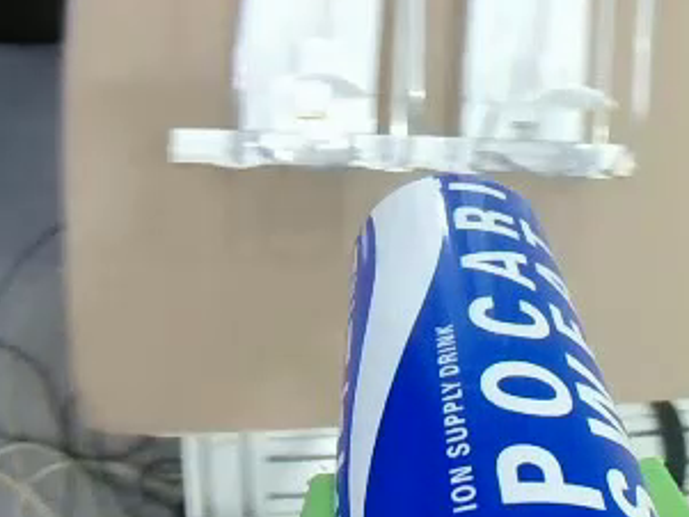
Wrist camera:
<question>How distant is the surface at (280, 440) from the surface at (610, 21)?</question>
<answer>About 37.5 cm.</answer>
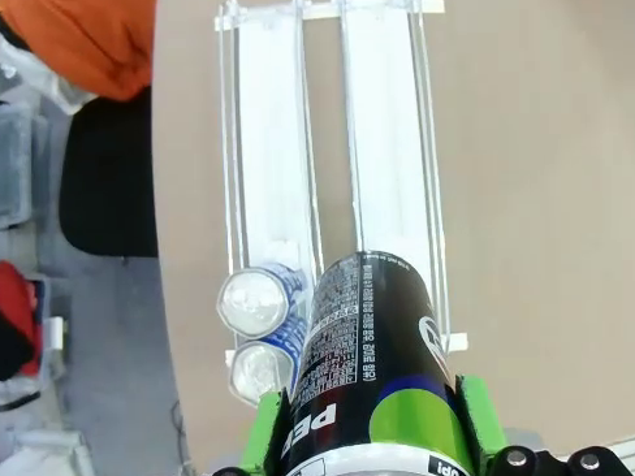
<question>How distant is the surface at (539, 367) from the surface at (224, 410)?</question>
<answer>About 34.4 cm.</answer>
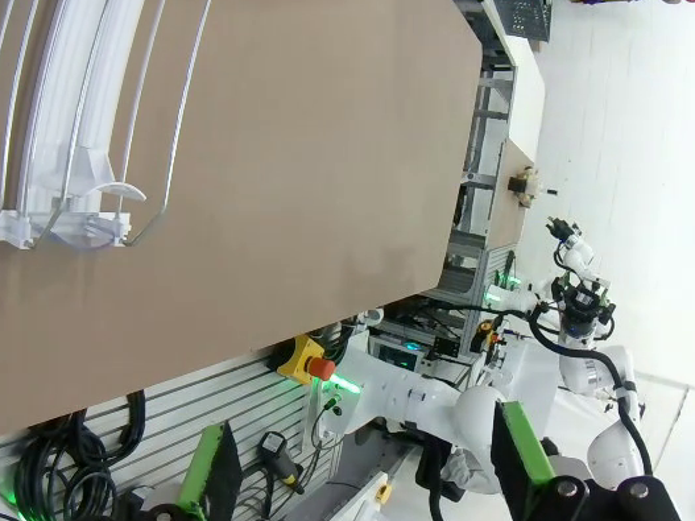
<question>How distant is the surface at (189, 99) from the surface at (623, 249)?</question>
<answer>About 543.7 cm.</answer>
